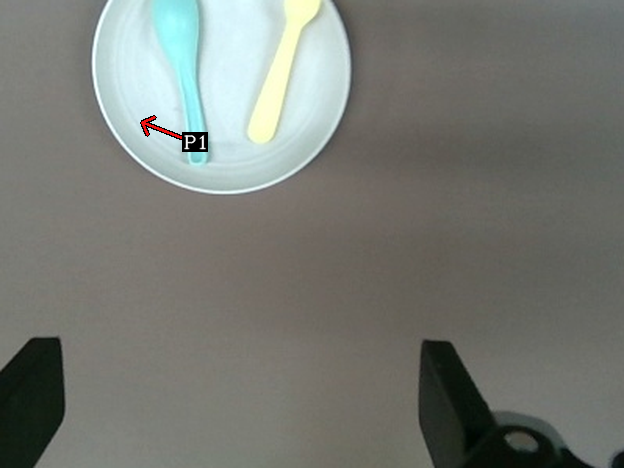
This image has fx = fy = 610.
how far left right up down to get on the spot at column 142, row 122 left 10.1 centimetres / up 5.6 centimetres
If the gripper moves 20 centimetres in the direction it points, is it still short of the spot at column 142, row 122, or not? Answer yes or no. yes
